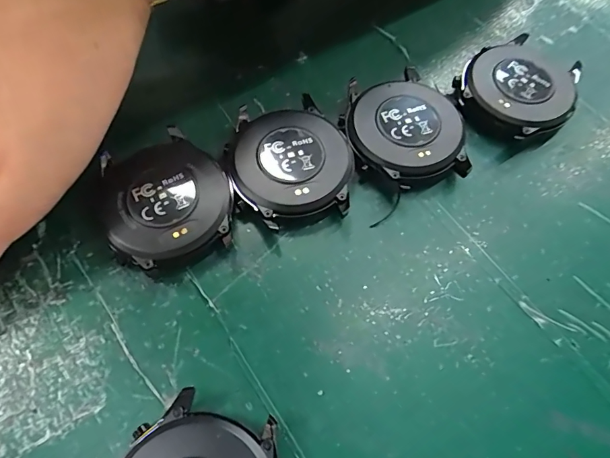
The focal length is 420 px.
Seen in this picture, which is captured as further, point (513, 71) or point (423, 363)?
point (513, 71)

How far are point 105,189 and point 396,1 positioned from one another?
0.169 metres

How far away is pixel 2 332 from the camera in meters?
0.130

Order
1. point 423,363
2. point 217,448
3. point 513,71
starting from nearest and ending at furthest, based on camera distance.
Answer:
1. point 217,448
2. point 423,363
3. point 513,71

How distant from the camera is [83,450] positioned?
11.7 cm

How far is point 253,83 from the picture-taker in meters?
0.177

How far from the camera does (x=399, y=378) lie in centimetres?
12.7

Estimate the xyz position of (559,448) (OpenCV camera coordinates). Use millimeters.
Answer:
(74, 64, 120)

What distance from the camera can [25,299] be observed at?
13.5cm

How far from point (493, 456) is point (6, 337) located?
15.1 centimetres

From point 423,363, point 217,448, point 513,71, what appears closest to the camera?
point 217,448

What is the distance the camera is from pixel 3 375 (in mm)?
125

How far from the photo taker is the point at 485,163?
163mm

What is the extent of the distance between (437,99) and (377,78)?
2.8 centimetres

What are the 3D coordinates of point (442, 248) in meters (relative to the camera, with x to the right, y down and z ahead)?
(0.049, 0.007, 0.147)

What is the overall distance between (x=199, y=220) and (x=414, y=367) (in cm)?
8.3

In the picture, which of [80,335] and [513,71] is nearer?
[80,335]

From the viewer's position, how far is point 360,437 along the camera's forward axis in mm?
121

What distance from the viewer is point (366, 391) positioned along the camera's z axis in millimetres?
126

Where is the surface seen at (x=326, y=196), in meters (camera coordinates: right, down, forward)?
(0.007, -0.011, 0.144)

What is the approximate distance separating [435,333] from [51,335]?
0.121m

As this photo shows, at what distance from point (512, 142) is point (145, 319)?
147mm

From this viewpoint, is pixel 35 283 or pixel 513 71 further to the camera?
pixel 513 71
